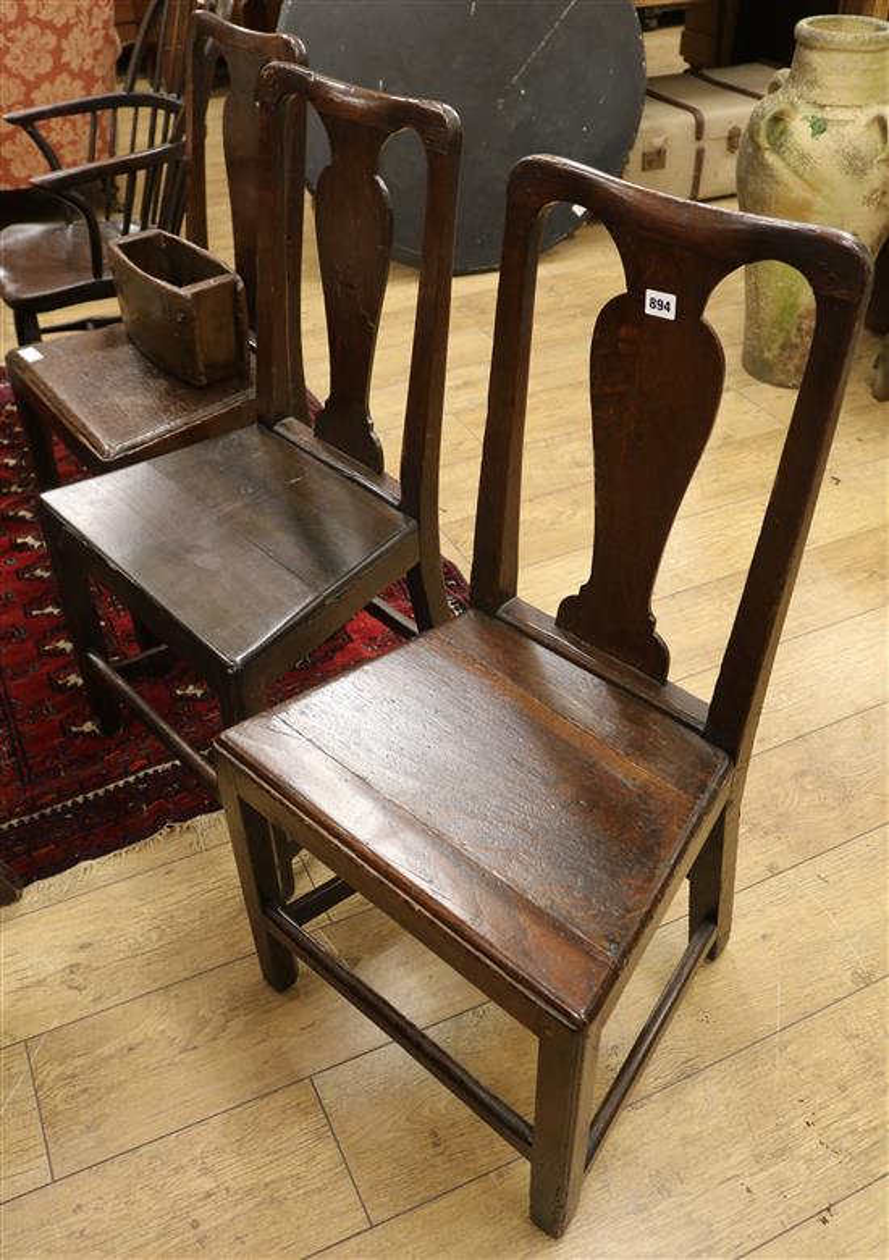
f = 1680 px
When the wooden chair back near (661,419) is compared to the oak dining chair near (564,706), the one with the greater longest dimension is the oak dining chair.
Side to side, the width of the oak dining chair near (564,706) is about 0.5 m.
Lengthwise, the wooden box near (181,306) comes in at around 0.2 m.
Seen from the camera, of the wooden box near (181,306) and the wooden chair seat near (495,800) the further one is the wooden box.
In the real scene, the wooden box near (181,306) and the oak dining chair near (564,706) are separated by 0.8 m, point to point.
